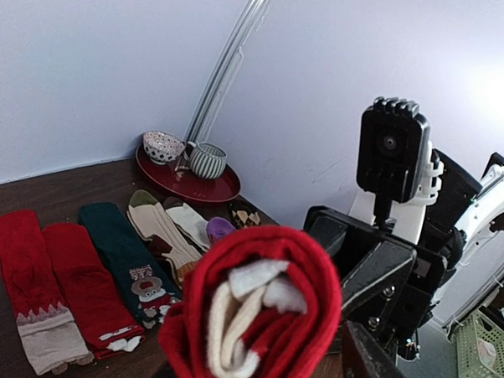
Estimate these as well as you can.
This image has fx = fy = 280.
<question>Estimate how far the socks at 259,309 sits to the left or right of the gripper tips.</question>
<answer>Left: 0.5 centimeters.</answer>
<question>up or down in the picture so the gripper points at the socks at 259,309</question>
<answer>Up.</answer>
